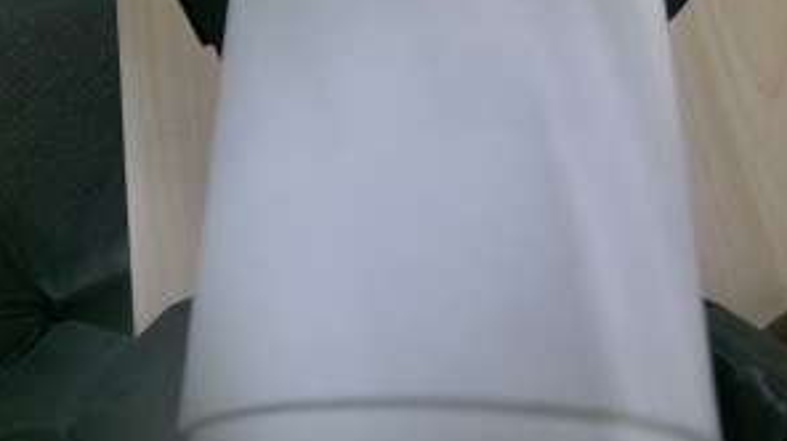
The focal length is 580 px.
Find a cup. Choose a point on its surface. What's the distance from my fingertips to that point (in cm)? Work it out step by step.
Where the fingertips would meet: at (430, 322), depth ≈ 11.2 cm
Cup: at (448, 237), depth ≈ 6.2 cm
Forward = object depth − fingertip depth = 6.2 − 11.2 = -5.0 cm
Right of the fingertips ≈ -0.2 cm
Down from the fingertips ≈ -1.2 cm
Distance = √(forward² + right² + down²) = √((-5.0)² + (-0.2)² + (-1.2)²) = 5.1 cm
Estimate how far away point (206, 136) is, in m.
0.218
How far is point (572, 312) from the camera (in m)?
0.061
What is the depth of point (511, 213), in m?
0.062
